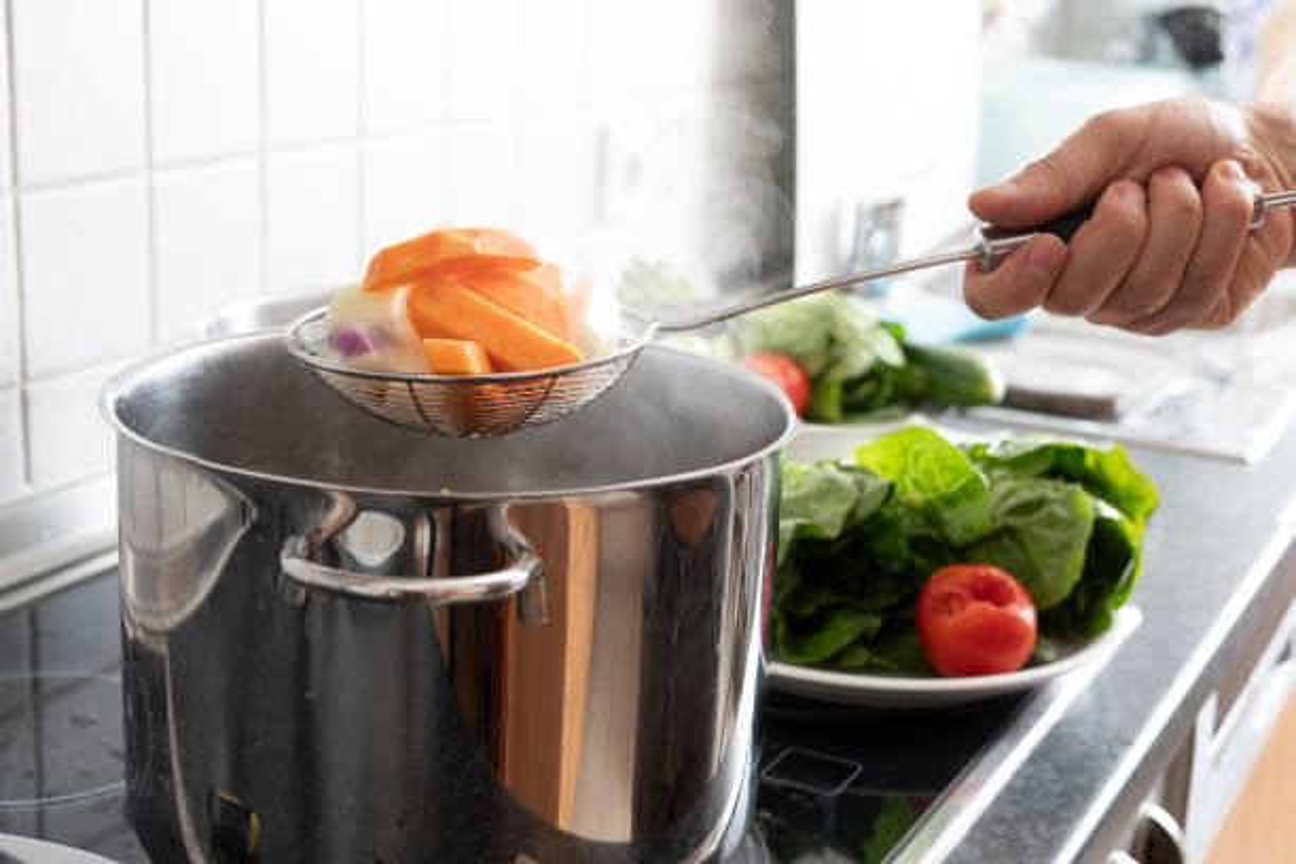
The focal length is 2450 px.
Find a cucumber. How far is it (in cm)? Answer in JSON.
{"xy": [947, 375], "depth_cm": 189.4}
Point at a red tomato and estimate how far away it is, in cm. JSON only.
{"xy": [975, 621], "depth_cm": 130.2}
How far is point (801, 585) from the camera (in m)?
1.36
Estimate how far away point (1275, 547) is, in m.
1.61
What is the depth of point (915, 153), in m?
2.38
